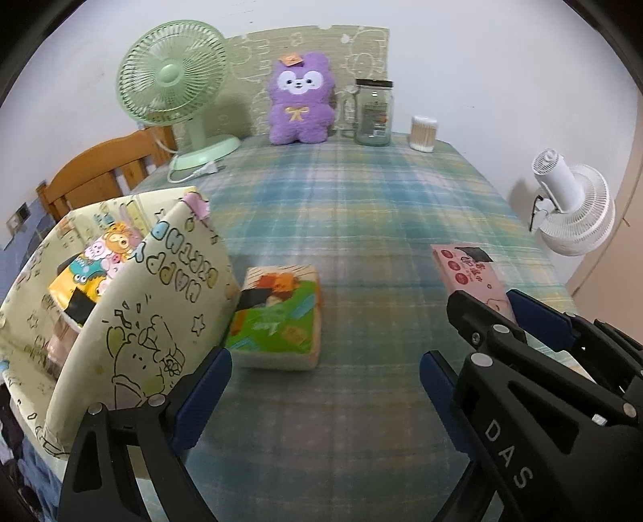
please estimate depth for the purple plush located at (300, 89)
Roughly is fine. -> About 37cm
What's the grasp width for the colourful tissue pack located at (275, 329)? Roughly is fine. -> About 5cm
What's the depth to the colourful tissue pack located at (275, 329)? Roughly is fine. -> About 14cm
